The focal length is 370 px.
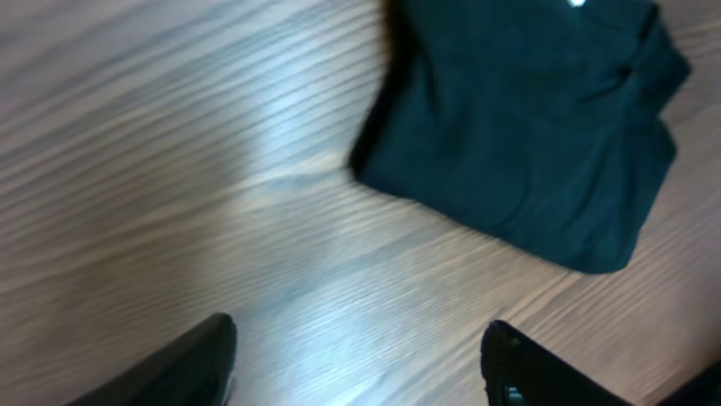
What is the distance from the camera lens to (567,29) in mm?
267

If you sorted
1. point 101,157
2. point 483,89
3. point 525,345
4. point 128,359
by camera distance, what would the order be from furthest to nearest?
point 483,89, point 128,359, point 101,157, point 525,345

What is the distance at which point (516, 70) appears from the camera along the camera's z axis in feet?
0.846

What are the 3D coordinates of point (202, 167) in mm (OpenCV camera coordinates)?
(-89, -20, 203)

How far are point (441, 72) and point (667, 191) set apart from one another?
263 mm

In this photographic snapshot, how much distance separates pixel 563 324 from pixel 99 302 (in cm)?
34.6

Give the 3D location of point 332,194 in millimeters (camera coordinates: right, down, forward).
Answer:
(-18, -6, 230)

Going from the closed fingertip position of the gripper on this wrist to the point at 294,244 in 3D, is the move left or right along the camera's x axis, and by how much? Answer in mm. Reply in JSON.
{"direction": "left", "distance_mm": 41}

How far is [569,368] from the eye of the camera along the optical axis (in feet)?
0.221

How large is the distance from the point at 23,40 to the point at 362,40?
0.167m

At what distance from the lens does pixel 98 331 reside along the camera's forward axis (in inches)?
7.84

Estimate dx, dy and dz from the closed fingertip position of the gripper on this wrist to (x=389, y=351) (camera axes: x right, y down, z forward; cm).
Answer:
(2.1, 7.2, 16.8)

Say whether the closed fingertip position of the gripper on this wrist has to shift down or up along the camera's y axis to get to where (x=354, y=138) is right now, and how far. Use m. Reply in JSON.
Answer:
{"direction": "up", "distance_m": 0.075}

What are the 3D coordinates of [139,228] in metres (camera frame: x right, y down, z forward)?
(-0.121, 0.013, 0.197)

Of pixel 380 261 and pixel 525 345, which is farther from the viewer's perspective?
pixel 380 261

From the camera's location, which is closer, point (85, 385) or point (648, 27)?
point (85, 385)

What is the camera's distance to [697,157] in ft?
1.116

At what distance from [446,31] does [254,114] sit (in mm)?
132

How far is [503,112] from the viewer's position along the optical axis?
0.850 feet

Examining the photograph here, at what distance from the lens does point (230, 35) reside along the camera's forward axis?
0.196 metres

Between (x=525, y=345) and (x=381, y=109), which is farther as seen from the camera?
(x=381, y=109)

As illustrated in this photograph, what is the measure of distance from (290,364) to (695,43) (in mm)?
422

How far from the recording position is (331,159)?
226 millimetres

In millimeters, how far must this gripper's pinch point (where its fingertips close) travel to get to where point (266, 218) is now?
138

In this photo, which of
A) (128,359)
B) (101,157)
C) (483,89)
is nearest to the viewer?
(101,157)

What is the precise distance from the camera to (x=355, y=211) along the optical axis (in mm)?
237

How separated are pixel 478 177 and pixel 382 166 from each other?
0.245ft
